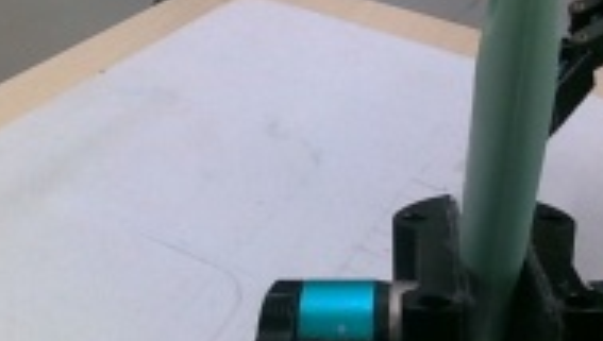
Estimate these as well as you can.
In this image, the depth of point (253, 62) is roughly 59.2 centimeters.
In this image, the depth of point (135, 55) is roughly 59.3 centimeters.
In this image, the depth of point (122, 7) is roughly 217.9 centimeters.
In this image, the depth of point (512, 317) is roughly 8.8 centimeters.
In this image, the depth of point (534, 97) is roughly 7.7 centimeters.
